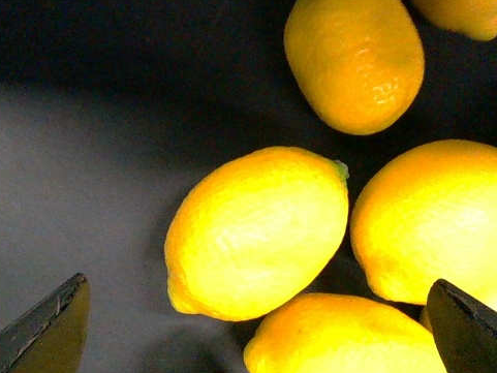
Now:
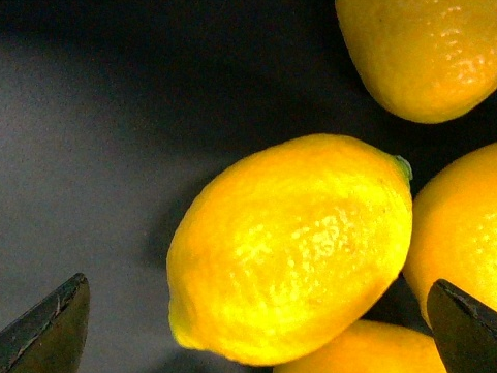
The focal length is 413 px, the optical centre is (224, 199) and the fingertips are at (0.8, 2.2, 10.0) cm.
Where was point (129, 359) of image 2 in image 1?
[139, 331]
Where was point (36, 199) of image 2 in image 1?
[61, 210]
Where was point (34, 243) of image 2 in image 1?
[60, 244]
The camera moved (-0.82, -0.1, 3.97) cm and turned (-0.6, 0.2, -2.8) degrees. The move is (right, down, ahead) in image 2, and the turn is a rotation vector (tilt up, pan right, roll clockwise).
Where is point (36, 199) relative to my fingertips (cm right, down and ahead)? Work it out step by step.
Match in image 1: (61, 210)
Lens distortion: small
Without the rotation = (61, 210) rotated by (0.6, -0.2, 2.8) degrees = (59, 198)
Disparity in x = 59 - 36 = 23 px
Pixels from centre = 59 - 224 = -165 px
Depth = (focal length * move right - pixels from centre * move ahead) / disparity = (413 * (-0.82) - (-165) * 3.97) / 23 = (-338.66 - (-655.05)) / 23 = 316.39 / 23 = 13.8 cm
Right of the camera = (x - centre x) * depth / focal length = (36 - 224) * 13.8 / 413 = -6.3 cm
Down from the camera = (y - centre y) * depth / focal length = (199 - 199) * 13.8 / 413 = 0.0 cm
Offset = (right, down, depth) - fingertips = (-6.3, 0.0, 13.8) - (0.8, 2.2, 10.0) = (-7.1, -2.2, 3.8) cm
Between the fingers? no
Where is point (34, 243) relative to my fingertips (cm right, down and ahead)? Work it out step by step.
Match in image 1: (60, 244)
Lens distortion: small
Without the rotation = (60, 244) rotated by (0.6, -0.2, 2.8) degrees = (57, 232)
Disparity in x = 57 - 34 = 23 px
Pixels from centre = 57 - 224 = -167 px
Depth = (focal length * move right - pixels from centre * move ahead) / disparity = (413 * (-0.82) - (-167) * 3.97) / 23 = (-338.66 - (-662.99)) / 23 = 324.33 / 23 = 14.1 cm
Right of the camera = (x - centre x) * depth / focal length = (34 - 224) * 14.1 / 413 = -6.5 cm
Down from the camera = (y - centre y) * depth / focal length = (243 - 199) * 14.1 / 413 = 1.5 cm
Offset = (right, down, depth) - fingertips = (-6.5, 1.5, 14.1) - (0.8, 2.2, 10.0) = (-7.3, -0.7, 4.1) cm
Between the fingers? no
